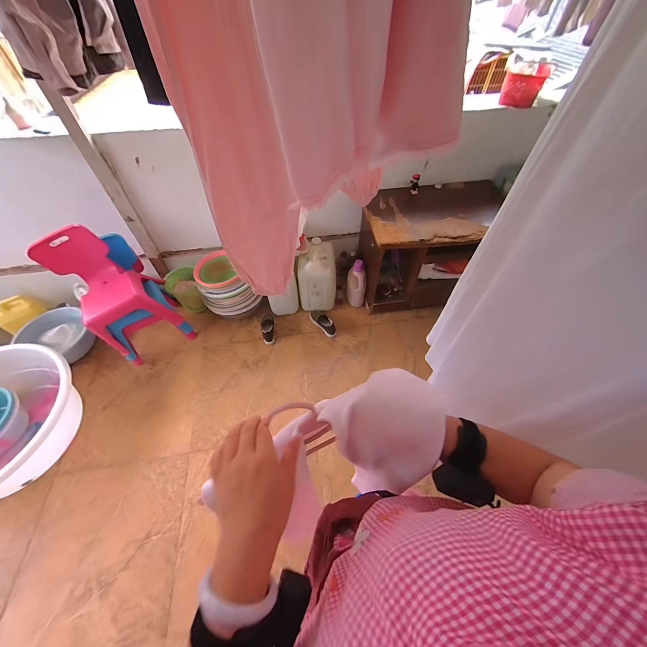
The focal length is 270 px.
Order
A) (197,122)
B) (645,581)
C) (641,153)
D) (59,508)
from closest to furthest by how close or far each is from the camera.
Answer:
1. (645,581)
2. (641,153)
3. (197,122)
4. (59,508)

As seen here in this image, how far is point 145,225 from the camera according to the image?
5.026ft

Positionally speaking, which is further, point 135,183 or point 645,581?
point 135,183

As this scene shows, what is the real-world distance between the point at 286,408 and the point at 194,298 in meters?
1.649

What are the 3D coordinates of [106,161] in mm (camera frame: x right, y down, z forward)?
(-998, -746, 1255)

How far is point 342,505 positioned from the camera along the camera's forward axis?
0.483m

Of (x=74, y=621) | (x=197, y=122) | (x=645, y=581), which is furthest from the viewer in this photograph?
(x=74, y=621)

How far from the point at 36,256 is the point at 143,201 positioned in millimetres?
526

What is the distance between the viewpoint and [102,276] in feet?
4.521

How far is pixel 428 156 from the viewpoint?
60.02 inches

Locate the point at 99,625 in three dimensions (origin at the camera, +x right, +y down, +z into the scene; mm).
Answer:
(-787, 1061, 958)

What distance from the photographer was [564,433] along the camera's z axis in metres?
0.483

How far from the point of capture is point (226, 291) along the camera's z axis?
1524mm

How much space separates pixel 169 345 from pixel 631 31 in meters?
1.985

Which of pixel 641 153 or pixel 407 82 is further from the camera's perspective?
pixel 641 153

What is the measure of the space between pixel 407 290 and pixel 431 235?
424 millimetres

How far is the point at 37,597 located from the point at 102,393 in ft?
2.729

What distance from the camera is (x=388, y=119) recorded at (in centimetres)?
26.2

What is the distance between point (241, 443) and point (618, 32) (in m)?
0.732

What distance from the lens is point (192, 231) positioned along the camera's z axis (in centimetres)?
163.4

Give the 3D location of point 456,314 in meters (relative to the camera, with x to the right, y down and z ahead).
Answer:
(0.387, -0.026, 0.794)

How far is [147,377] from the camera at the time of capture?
5.167ft

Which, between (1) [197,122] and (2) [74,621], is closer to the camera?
(1) [197,122]
